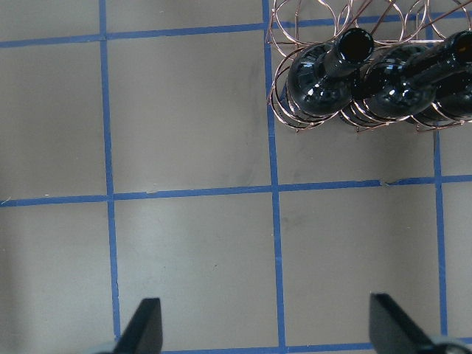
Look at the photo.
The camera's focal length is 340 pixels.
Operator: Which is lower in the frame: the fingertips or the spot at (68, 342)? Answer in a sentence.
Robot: In the frame, the spot at (68, 342) appears lower than the fingertips.
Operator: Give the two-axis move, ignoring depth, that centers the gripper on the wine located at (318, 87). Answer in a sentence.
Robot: In the plane at right angles to the fingers, the tool must move to align with the wine located at (318, 87) by 6.4cm to the right and 12.7cm up.
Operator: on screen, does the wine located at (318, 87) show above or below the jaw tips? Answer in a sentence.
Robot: The wine located at (318, 87) appears above the jaw tips in the photo.
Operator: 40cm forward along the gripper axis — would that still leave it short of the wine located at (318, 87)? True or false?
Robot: False
